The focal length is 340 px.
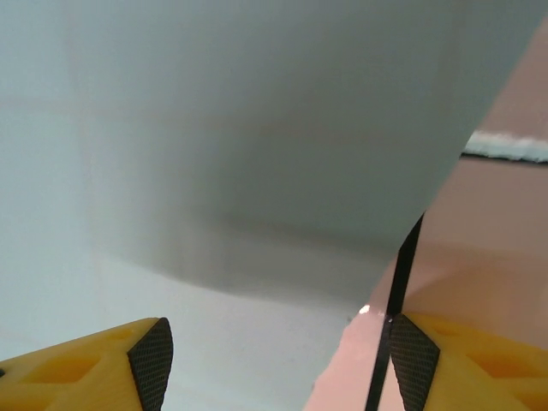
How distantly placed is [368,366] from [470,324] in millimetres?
32

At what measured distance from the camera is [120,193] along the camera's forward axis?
0.356 feet

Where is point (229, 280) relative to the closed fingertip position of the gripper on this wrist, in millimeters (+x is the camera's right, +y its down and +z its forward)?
(-16, -12, 13)

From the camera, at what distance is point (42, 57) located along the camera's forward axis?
101 mm

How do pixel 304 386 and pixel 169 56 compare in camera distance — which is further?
pixel 304 386

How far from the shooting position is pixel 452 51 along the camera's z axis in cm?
7.1

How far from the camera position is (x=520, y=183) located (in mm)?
75

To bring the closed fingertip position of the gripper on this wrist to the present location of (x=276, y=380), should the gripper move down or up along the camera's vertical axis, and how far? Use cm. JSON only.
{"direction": "down", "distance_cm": 2.3}

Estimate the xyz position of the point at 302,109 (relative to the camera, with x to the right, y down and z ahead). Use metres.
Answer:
(0.007, -0.025, 0.084)

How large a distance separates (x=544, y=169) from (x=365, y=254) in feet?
0.145

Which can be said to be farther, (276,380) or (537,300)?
(276,380)

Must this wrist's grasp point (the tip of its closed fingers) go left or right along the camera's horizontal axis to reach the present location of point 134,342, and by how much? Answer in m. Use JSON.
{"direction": "left", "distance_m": 0.033}

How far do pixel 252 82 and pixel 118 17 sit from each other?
0.137 feet

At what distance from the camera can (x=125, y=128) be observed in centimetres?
10.1

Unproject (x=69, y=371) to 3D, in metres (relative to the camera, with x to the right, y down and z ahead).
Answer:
(-0.043, 0.034, 0.071)

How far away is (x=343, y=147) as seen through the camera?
0.084m

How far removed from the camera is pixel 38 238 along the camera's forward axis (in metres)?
0.126

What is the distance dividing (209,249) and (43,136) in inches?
2.64

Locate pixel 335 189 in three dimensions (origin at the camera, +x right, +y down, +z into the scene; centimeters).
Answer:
(1.6, -0.5, 8.8)

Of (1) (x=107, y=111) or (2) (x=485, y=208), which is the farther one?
(1) (x=107, y=111)

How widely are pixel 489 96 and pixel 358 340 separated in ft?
0.237

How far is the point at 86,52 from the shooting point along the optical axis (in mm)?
97

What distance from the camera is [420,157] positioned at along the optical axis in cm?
8.0

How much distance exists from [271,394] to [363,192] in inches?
3.08

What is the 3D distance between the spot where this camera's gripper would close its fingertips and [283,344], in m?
0.017
